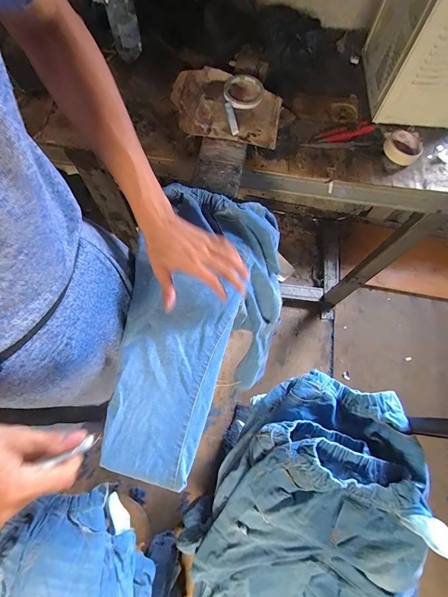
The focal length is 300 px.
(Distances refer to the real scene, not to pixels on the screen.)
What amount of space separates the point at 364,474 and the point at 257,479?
0.841 feet

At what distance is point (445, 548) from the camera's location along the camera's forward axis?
1.822ft

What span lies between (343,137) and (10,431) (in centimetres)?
79.1

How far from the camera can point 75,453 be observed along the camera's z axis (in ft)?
0.994

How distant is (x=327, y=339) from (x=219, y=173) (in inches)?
40.70

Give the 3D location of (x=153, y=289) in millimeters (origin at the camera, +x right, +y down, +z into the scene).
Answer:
(-120, -14, 500)

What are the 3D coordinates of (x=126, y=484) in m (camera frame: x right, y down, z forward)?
(-0.395, 0.750, 1.192)

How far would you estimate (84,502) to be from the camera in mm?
793

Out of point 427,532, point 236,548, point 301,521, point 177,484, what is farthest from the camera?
point 236,548

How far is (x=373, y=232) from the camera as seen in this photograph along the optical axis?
1.407 m

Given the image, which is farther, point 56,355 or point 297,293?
point 297,293

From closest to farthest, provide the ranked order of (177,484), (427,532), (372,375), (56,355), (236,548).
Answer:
(56,355)
(177,484)
(427,532)
(236,548)
(372,375)

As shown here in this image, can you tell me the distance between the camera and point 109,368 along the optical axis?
20.25 inches

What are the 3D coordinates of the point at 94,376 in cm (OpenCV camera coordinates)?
(-20.7, 12.5, 47.3)

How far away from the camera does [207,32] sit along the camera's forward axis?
28.37 inches

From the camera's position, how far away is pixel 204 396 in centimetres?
46.6

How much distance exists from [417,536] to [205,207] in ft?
2.589

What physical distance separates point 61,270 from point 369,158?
0.661m

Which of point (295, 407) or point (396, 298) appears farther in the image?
point (396, 298)

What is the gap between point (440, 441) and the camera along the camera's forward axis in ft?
4.306

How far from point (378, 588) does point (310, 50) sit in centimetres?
125.5

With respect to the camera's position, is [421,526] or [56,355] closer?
[56,355]

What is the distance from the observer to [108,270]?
421 mm
